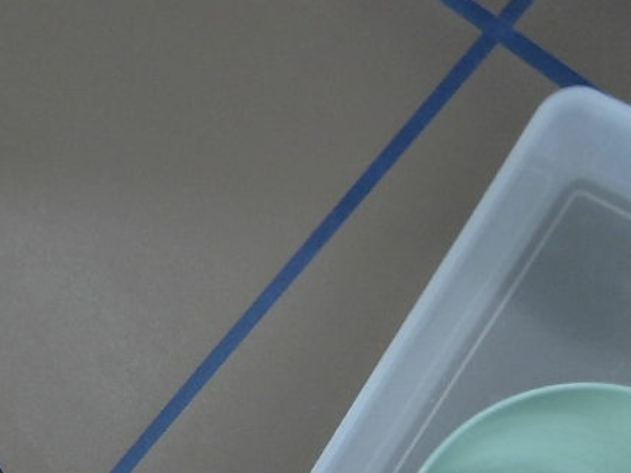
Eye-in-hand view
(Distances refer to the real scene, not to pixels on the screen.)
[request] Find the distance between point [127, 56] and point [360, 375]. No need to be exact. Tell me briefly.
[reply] approx 245 mm
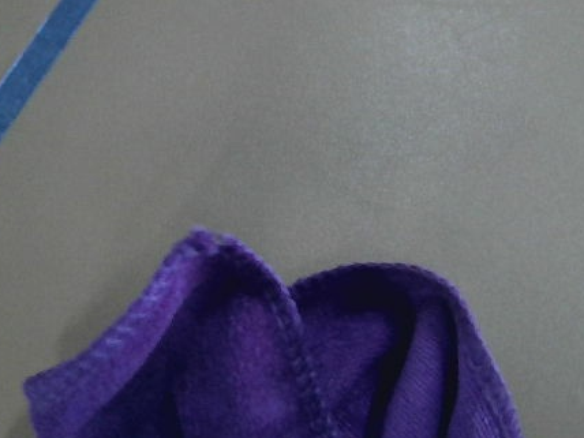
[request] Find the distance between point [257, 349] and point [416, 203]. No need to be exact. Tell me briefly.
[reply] approx 73 mm
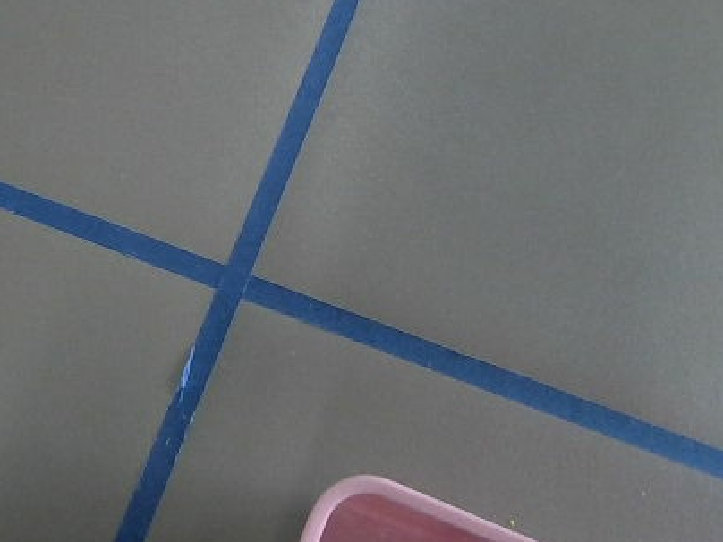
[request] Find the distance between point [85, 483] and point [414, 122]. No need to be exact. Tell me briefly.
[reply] approx 189 mm
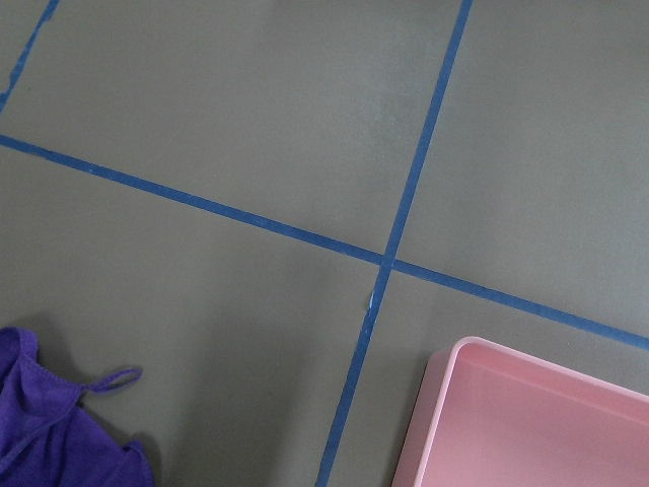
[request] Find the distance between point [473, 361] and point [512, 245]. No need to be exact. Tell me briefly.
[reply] approx 112 mm
